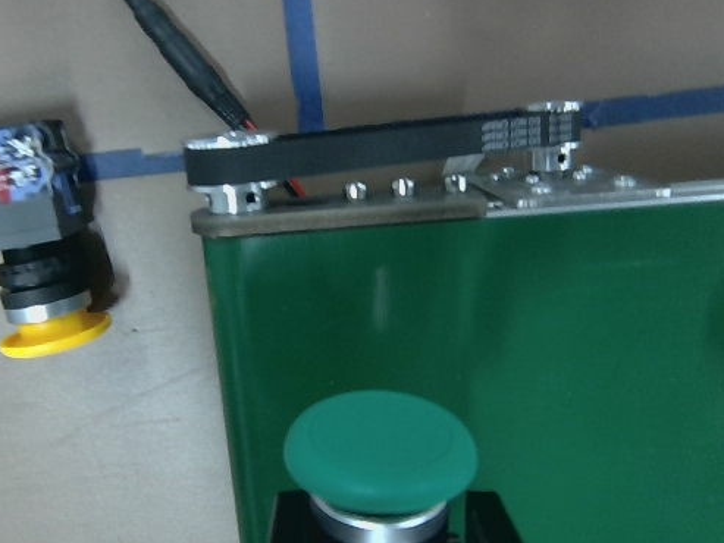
What is the depth value of the green-capped button at pixel (381, 451)?
13.5cm
What's the camera's distance to the point at (301, 206)?
19.2cm
If I'm looking through this camera, how far away is the point at (121, 198)?
25.1cm
Report the depth value at the point at (429, 521).
13.2cm
Which is closer: the point at (2, 398), the point at (679, 467)?
the point at (679, 467)
